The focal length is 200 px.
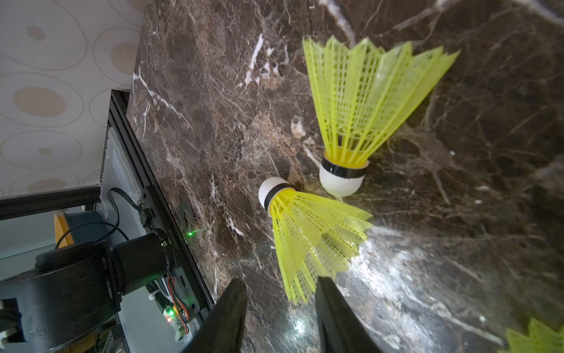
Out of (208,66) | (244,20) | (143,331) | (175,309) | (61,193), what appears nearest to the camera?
(244,20)

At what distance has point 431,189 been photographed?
0.109m

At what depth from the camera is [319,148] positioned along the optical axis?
14.5cm

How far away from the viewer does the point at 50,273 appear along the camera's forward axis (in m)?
0.193

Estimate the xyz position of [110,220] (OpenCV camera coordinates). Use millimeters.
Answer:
(-431, 106, 497)

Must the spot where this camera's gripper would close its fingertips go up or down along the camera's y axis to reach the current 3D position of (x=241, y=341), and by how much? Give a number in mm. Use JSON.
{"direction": "down", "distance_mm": 19}

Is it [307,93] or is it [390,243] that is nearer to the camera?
[390,243]

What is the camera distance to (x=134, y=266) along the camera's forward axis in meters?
0.255

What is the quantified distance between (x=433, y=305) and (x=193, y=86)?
0.912 ft

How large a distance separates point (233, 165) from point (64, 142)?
0.449 m

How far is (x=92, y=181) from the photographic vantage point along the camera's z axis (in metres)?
0.518

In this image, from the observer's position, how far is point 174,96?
0.839 ft

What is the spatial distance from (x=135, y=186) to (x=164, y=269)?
16.8 centimetres

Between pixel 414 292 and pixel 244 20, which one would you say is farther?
pixel 244 20

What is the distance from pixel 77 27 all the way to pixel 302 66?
388 mm

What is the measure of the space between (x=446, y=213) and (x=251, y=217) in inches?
5.95

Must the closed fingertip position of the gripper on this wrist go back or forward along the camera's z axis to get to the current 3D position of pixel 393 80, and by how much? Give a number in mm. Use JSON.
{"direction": "back", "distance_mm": 23}

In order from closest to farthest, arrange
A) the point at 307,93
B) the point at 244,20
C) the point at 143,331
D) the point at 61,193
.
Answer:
the point at 307,93
the point at 244,20
the point at 143,331
the point at 61,193

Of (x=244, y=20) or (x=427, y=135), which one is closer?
(x=427, y=135)

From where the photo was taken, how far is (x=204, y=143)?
23.0 cm

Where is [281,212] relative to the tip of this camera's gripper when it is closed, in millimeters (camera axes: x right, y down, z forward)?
(0, -28, 35)

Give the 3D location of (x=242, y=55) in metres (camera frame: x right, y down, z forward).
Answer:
(-0.035, -0.101, 0.179)

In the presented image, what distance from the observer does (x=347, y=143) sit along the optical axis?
0.325ft

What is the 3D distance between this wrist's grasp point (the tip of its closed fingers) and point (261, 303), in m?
0.132

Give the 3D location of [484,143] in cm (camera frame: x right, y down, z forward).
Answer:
(9.8, -1.4, 9.5)

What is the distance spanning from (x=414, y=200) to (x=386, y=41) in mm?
87

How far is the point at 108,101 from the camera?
1.309ft
